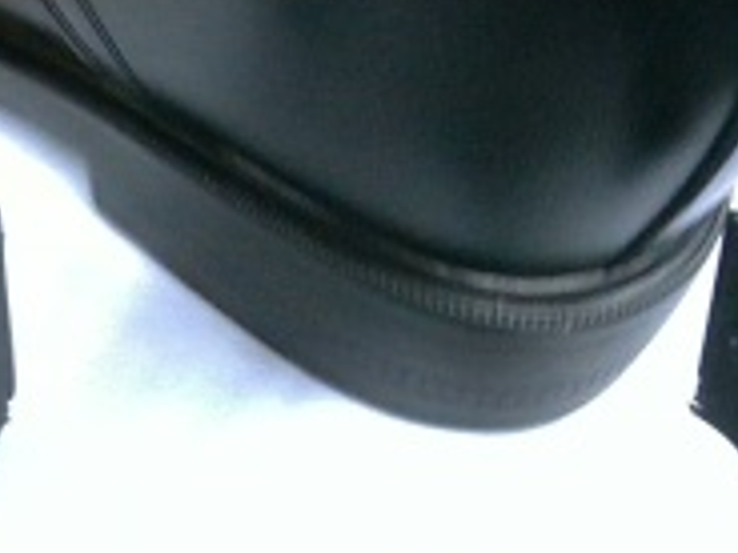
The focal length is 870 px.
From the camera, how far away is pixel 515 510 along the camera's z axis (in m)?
0.147

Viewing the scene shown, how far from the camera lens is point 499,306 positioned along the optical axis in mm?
104

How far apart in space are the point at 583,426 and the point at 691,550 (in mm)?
24

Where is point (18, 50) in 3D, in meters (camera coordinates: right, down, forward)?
(-0.060, -0.039, 0.141)

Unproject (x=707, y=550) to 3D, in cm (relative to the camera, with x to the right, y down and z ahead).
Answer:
(5.3, 4.3, 14.9)

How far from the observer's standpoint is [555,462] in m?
0.152

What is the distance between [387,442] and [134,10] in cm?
8.0

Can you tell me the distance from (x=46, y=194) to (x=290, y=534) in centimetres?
7.8

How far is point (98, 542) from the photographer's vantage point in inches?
5.25

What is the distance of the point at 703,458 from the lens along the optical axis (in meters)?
0.156

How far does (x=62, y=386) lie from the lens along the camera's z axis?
0.472ft

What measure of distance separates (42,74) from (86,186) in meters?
0.030

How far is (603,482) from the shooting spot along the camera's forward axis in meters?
0.151

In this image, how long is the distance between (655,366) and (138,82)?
0.101 metres

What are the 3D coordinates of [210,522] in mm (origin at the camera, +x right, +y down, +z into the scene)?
(-25, 38, 137)

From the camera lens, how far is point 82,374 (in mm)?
145

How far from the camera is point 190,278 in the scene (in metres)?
0.154
